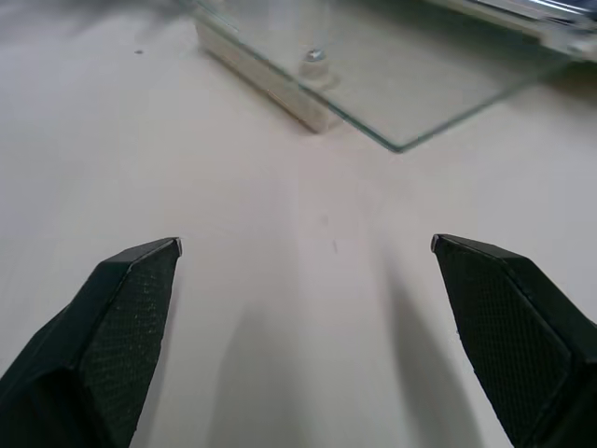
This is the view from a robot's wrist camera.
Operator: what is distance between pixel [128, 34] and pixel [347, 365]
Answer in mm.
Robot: 303 mm.
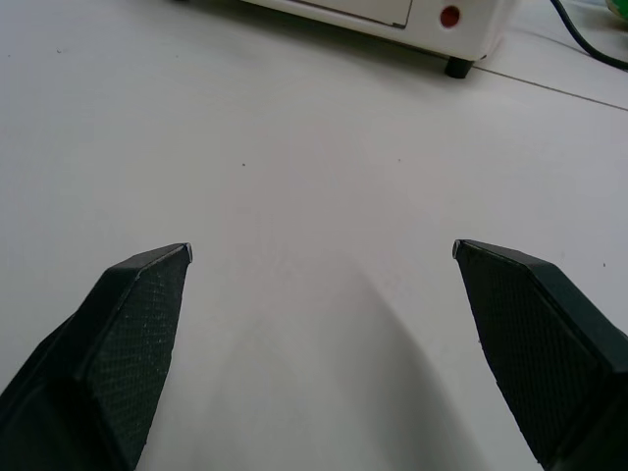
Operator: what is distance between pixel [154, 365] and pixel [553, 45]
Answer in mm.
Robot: 409 mm.
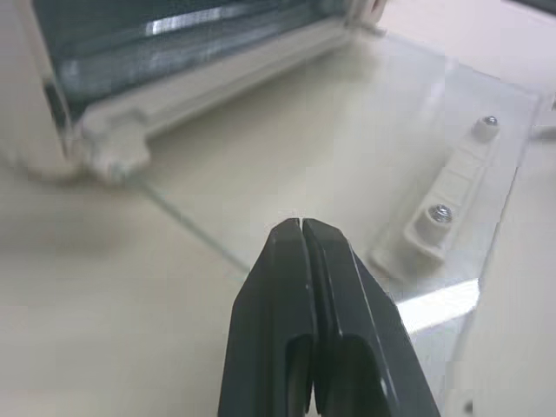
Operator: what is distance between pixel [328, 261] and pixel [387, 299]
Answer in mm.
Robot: 13 mm.
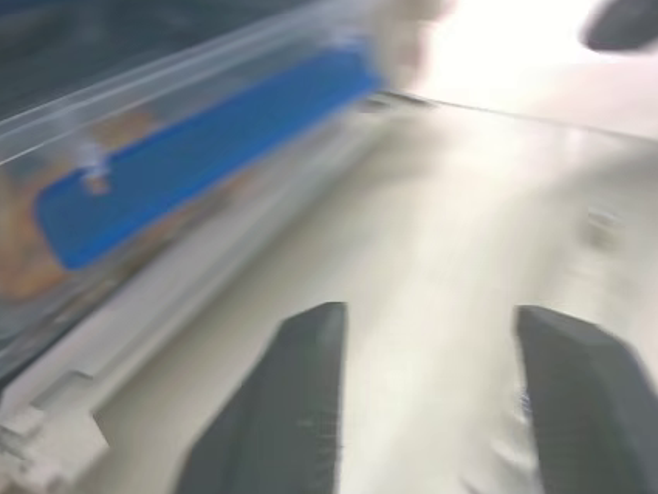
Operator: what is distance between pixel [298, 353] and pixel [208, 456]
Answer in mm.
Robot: 18 mm.
